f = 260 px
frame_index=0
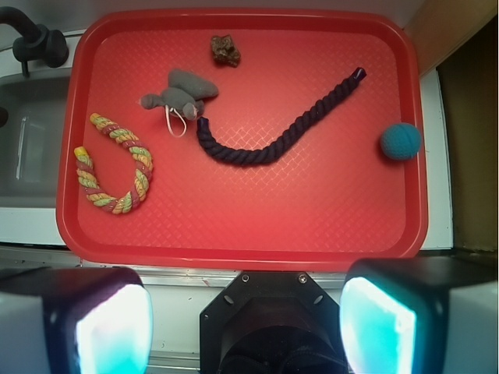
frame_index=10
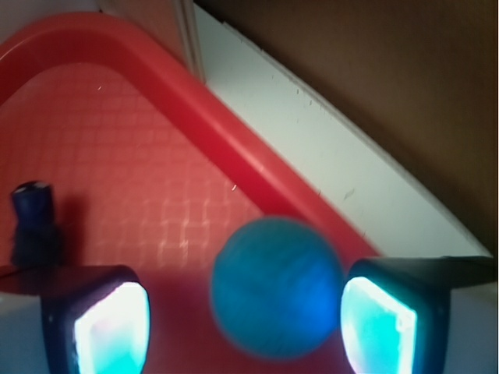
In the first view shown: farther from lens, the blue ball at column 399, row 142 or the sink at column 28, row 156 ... The sink
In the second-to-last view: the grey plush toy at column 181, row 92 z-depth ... 10.4 inches
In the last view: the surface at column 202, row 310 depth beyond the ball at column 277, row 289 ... 1.2 inches
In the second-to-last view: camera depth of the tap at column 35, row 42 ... 10.7 inches
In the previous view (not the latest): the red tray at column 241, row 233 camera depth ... 11.1 inches
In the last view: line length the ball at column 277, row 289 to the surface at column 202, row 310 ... 1.7 inches
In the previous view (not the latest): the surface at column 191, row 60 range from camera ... 11.9 inches
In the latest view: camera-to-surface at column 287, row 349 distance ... 2.5 inches
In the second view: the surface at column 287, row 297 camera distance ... 2.5 inches
